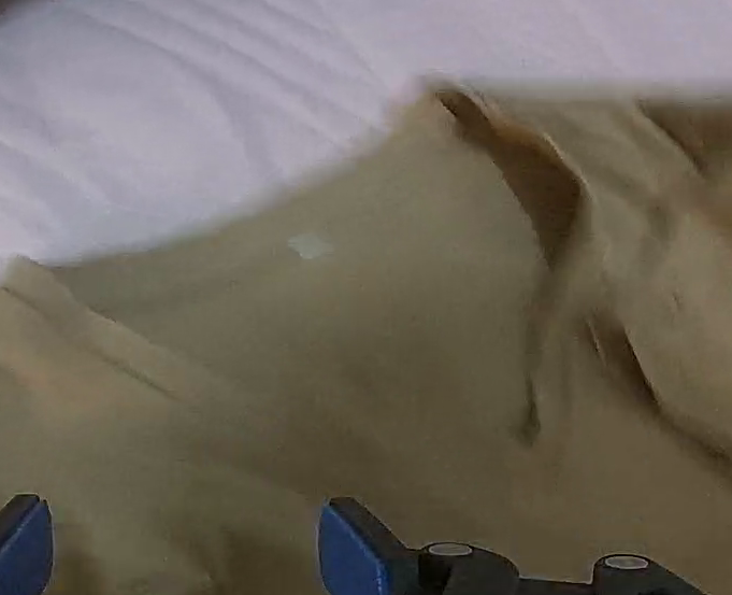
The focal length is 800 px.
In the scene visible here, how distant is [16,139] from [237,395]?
109 millimetres

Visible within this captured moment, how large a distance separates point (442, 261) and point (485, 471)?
0.231 feet

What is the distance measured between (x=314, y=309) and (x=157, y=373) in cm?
5.0

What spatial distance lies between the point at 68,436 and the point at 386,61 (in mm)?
181

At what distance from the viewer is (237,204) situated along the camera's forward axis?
0.797 feet

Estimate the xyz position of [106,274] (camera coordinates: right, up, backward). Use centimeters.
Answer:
(-7.2, 0.7, -21.5)

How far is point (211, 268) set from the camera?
227mm

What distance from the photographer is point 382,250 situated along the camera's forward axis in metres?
0.247

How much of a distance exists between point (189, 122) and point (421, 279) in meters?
0.090

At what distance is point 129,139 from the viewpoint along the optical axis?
244 mm

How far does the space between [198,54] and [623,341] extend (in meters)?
0.172

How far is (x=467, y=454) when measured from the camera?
210 mm

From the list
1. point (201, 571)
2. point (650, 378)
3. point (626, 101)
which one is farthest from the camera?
point (626, 101)

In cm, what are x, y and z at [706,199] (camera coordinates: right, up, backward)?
(13.1, 3.7, -28.5)

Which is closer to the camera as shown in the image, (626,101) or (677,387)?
(677,387)

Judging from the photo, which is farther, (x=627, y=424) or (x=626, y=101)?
(x=626, y=101)

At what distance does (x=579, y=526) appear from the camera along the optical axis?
20.2 cm

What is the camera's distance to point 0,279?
0.205m

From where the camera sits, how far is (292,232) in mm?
242

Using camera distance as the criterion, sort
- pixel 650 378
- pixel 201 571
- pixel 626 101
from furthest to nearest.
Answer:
pixel 626 101 → pixel 650 378 → pixel 201 571

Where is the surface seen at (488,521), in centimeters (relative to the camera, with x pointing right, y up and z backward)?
(3.3, -5.6, -20.0)

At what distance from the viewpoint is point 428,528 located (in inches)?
7.74

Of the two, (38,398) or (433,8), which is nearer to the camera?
(38,398)
